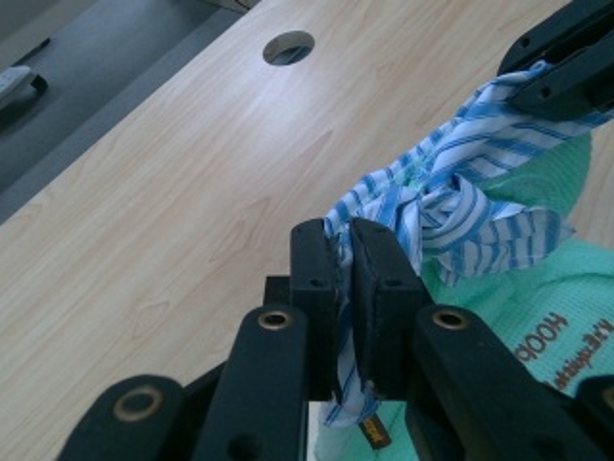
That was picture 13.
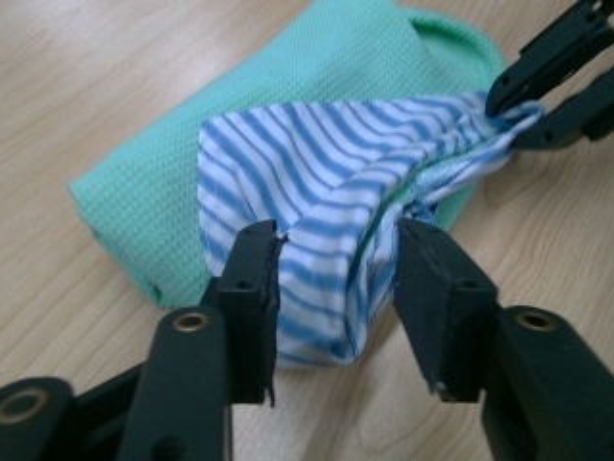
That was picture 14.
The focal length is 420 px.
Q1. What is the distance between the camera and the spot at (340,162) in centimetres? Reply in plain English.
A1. Estimated at 15.9 centimetres.

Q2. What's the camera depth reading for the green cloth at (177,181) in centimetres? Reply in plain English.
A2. Around 14.4 centimetres.

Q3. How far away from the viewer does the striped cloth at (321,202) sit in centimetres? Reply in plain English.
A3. Its depth is about 13.8 centimetres.

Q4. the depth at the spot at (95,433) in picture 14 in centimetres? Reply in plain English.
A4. 6.2 centimetres, roughly.

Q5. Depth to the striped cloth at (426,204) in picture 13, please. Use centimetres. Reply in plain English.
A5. 11.1 centimetres.

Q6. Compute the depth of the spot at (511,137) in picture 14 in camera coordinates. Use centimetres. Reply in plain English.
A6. 14.1 centimetres or so.

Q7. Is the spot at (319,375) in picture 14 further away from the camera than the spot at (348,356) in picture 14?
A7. Yes.

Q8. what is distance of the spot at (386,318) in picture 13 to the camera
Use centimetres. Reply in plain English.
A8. Depth: 7.6 centimetres.

